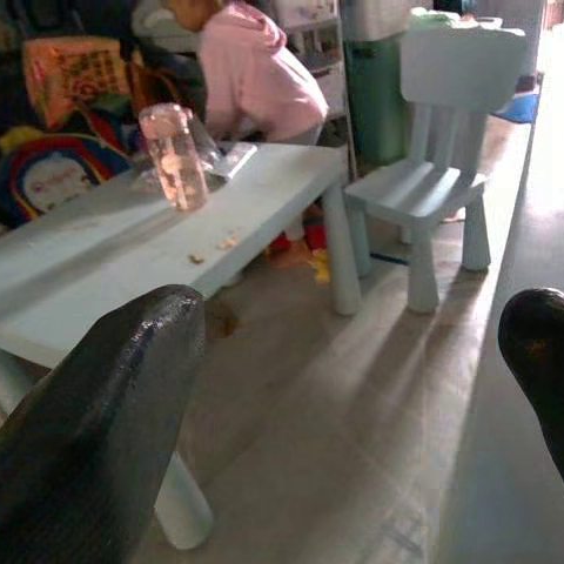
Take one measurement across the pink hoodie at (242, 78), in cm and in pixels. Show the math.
True size ≈ 23.1 cm
Opposite edges: (208, 96), (292, 54)
Apparent size = √((292 − 208)² + (96 − 54)²) = 94 px
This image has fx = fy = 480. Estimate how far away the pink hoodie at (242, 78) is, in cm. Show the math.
Depth = focal length × true size ÷ apparent size = 480 × 23.1 ÷ 94 = 118.0 cm
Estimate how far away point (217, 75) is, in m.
1.15
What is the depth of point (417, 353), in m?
1.09
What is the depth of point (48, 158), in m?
1.10
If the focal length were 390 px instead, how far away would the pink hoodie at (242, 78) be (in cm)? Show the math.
Depth = focal length × true size ÷ apparent size = 390 × 23.1 ÷ 94 = 95.8 cm
